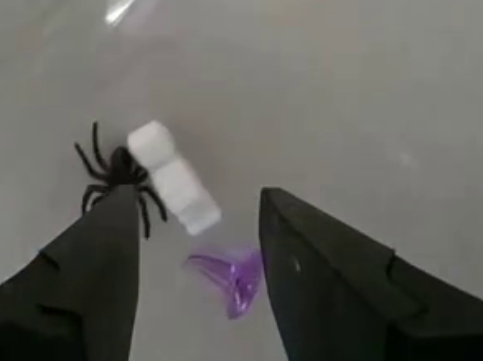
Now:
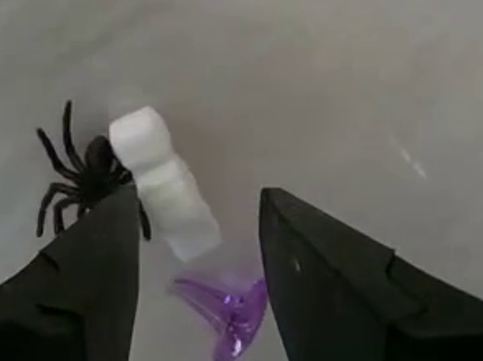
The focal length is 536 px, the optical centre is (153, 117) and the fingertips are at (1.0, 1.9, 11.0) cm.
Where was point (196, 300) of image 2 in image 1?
[207, 270]
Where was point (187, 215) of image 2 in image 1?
[192, 199]
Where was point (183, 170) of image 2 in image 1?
[187, 166]
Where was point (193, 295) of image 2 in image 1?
[205, 266]
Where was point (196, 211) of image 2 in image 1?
[200, 196]
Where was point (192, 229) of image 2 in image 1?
[197, 210]
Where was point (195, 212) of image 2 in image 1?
[198, 197]
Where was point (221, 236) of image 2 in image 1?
[222, 216]
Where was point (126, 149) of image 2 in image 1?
[141, 153]
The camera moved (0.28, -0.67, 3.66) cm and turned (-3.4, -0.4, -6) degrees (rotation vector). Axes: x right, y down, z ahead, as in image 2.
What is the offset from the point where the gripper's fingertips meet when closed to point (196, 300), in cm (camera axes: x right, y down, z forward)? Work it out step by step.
Match in image 1: (207, 270)
Lens distortion: small
With the camera's turn undone = (207, 270) rotated by (3.4, 0.4, 6) degrees = (196, 241)
Disparity in y = 241 - 300 = -59 px
Pixels from centre = 241 - 117 = 124 px
Depth = (focal length * move down - pixels from centre * move ahead) / disparity = (536 * (-0.67) - 124 * 3.66) / (-59) = (-359.12 - 453.84) / (-59) = -812.96 / (-59) = 13.8 cm
Right of the camera = (x - centre x) * depth / focal length = (196 - 153) * 13.8 / 536 = 1.1 cm
Down from the camera = (y - centre y) * depth / focal length = (300 - 117) * 13.8 / 536 = 4.7 cm
From the fingertips = (right, down, depth) - fingertips = (1.1, 4.7, 13.8) - (1.0, 1.9, 11.0) = (0.1, 2.8, 2.8) cm
Would the fingertips close on that exact spot? no
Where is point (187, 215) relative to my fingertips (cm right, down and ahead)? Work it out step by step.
Match in image 1: (192, 199)
Lens distortion: small
With the camera's turn undone = (192, 199) rotated by (3.4, 0.4, 6) degrees = (188, 171)
Disparity in y = 171 - 215 = -44 px
Pixels from centre = 171 - 117 = 54 px
Depth = (focal length * move down - pixels from centre * move ahead) / disparity = (536 * (-0.67) - 54 * 3.66) / (-44) = (-359.12 - 197.64) / (-44) = -556.76 / (-44) = 12.7 cm
Right of the camera = (x - centre x) * depth / focal length = (187 - 153) * 12.7 / 536 = 0.8 cm
Down from the camera = (y - centre y) * depth / focal length = (215 - 117) * 12.7 / 536 = 2.3 cm
From the fingertips = (right, down, depth) - fingertips = (0.8, 2.3, 12.7) - (1.0, 1.9, 11.0) = (-0.2, 0.4, 1.7) cm
Would the fingertips close on that exact spot? maybe
